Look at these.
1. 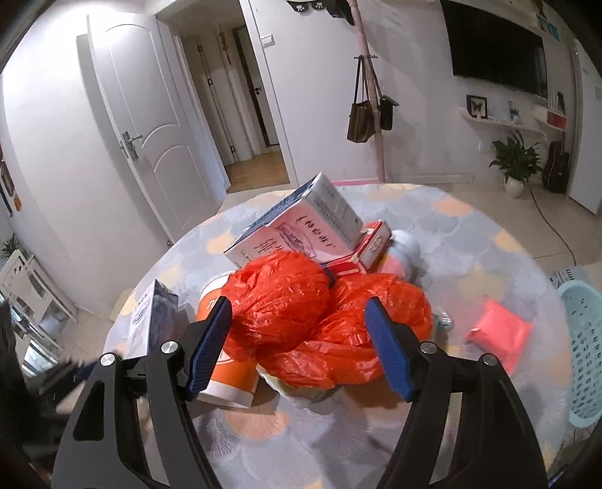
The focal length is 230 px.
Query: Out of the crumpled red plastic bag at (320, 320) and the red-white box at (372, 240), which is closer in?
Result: crumpled red plastic bag
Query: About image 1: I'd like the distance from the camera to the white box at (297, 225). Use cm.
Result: 16.1
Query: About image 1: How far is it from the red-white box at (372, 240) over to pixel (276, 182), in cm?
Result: 221.2
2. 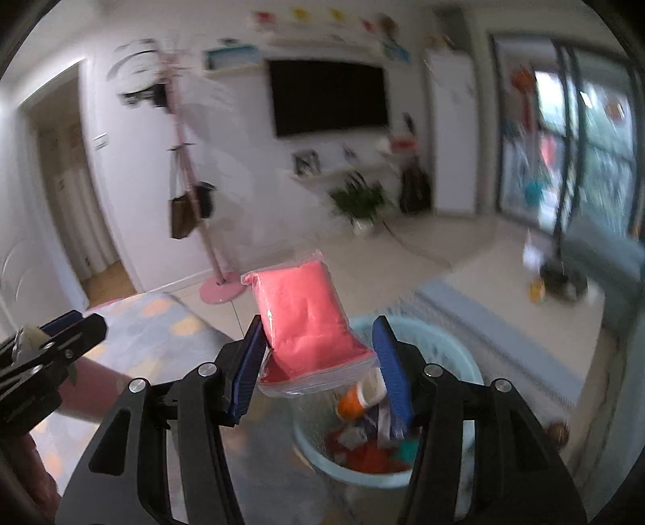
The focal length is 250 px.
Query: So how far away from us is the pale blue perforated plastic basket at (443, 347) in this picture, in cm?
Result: 33.3
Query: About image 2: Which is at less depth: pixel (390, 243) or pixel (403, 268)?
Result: pixel (403, 268)
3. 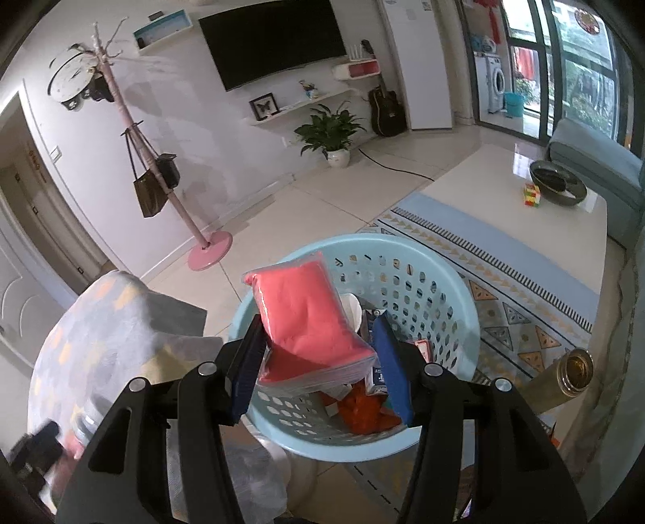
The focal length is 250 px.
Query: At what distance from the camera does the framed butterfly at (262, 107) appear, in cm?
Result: 149.1
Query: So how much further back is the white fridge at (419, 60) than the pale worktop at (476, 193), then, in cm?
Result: 85.8
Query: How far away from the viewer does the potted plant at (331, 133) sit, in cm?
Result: 162.8
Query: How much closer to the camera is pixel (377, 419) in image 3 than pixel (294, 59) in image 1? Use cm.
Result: 88.6
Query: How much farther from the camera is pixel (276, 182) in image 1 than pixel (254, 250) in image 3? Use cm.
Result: 80.5
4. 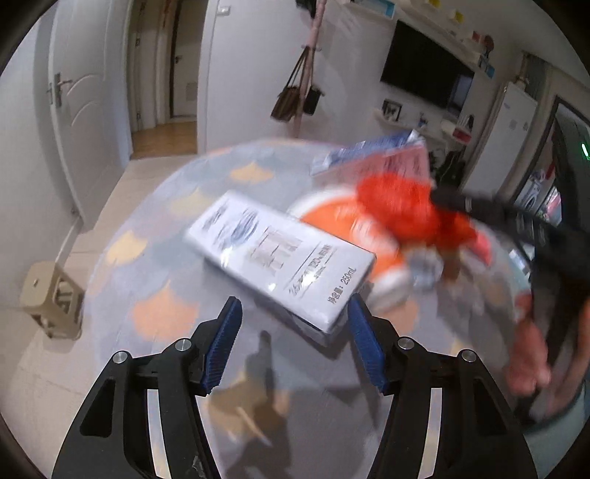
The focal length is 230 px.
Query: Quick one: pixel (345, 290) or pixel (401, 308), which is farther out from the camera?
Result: pixel (401, 308)
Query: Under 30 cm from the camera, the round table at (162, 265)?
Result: Yep
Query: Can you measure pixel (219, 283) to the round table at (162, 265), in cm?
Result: 5.9
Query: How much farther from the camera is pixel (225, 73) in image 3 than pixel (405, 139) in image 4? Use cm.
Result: 97.0
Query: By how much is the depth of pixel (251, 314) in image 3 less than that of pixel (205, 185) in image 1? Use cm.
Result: 163.2
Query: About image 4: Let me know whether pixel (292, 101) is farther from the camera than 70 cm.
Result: Yep
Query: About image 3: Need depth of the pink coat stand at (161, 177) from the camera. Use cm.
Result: 114.8
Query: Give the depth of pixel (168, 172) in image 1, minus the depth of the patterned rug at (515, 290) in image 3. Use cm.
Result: 98.4
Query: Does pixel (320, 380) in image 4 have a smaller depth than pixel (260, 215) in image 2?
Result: Yep
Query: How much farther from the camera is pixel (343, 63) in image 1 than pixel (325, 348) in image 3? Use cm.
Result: 105.8
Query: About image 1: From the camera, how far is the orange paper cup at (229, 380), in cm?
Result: 13.5
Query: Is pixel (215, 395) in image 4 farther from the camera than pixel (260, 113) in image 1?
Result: Nope
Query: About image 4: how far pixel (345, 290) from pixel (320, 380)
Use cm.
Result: 7.8
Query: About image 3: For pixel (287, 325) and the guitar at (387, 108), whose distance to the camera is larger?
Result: guitar at (387, 108)
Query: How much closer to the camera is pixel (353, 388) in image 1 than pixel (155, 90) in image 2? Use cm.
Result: 78.4
